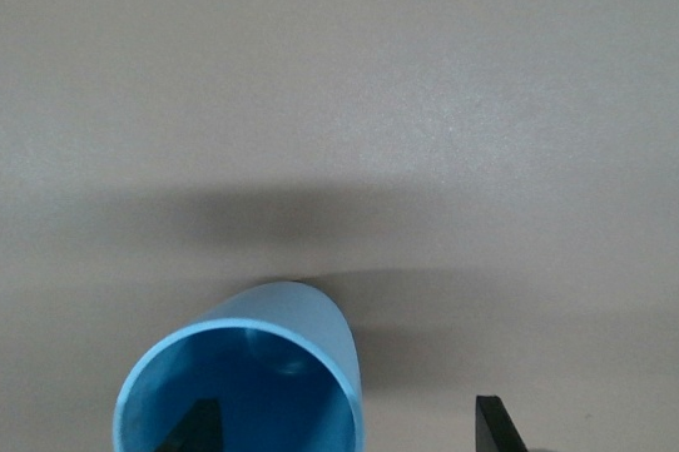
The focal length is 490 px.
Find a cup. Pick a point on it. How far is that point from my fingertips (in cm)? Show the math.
Where the fingertips would meet: pixel (348, 411), depth ≈ 16.4 cm
Cup: pixel (269, 352), depth ≈ 25.0 cm
Ahead = object depth − fingertip depth = 25.0 − 16.4 = 8.6 cm
Right of the fingertips ≈ -4.6 cm
Down from the fingertips ≈ 0.1 cm
Distance = √(ahead² + right² + down²) = √(8.6² + (-4.6)² + 0.1²) = 9.8 cm
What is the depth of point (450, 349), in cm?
25.5
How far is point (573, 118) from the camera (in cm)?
23.8
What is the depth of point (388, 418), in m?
0.260
